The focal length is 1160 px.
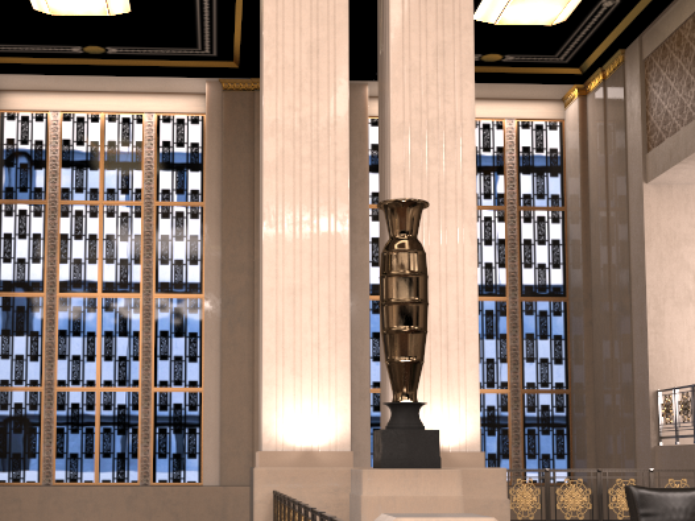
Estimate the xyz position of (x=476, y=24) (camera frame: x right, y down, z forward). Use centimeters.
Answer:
(161, -295, 1503)

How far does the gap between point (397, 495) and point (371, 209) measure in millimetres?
9825

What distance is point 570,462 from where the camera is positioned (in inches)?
658

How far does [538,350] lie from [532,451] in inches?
57.8

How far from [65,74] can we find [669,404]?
29.9 ft

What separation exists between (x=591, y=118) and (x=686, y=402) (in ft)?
16.0

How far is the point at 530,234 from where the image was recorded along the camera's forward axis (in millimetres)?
17230

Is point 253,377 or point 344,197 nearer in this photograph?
point 344,197

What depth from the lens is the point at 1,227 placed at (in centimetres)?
1638

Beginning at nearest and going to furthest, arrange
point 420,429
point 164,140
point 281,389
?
point 420,429 → point 281,389 → point 164,140

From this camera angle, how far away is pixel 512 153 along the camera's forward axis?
17.4 m

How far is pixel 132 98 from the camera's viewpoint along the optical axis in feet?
55.3

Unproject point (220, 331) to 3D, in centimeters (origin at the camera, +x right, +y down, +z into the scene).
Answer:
(-174, 98, 1589)

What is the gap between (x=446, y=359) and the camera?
929 centimetres

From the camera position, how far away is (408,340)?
7.85 meters

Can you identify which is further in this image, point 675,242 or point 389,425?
point 675,242

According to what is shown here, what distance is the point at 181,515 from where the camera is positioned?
15.0 metres

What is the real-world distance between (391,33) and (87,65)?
751 cm

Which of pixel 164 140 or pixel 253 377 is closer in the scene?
pixel 253 377

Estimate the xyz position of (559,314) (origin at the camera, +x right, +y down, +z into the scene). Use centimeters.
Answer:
(307, 80, 1707)

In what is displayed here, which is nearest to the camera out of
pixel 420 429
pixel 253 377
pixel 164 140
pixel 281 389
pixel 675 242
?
pixel 420 429

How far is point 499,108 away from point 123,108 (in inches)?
216

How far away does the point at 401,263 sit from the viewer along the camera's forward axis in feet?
26.0
